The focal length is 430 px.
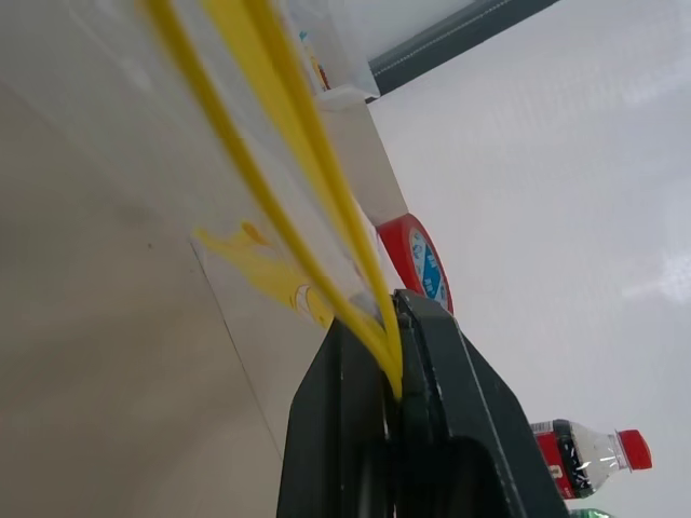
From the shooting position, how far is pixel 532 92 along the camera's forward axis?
657mm

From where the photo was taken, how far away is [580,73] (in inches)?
24.42

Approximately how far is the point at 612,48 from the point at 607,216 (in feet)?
0.786

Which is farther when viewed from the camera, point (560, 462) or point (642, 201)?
point (642, 201)

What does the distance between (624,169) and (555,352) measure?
0.308 metres

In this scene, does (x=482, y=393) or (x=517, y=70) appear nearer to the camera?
(x=482, y=393)

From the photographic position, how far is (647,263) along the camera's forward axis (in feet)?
2.066

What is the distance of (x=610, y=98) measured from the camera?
60.9 centimetres

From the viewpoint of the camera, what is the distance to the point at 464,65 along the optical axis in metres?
0.695

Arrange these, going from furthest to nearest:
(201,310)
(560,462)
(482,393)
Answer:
(560,462) > (201,310) > (482,393)

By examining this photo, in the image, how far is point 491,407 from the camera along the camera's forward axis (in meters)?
0.061

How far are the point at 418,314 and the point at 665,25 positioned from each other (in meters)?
0.722

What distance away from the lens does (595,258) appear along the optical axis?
2.160 ft

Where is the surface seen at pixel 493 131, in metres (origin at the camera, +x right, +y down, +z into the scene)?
(0.253, -0.211, 0.699)

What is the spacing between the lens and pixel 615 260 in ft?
2.120

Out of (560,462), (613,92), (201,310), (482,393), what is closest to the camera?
(482,393)

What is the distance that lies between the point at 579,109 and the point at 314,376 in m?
0.711

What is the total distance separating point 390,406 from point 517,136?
715mm

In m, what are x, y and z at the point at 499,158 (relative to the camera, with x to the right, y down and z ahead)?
(0.263, -0.167, 0.701)

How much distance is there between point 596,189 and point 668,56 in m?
0.191

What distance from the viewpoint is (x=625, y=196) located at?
62.9 centimetres

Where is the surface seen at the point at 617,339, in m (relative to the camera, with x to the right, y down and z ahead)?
(0.436, 0.127, 0.664)
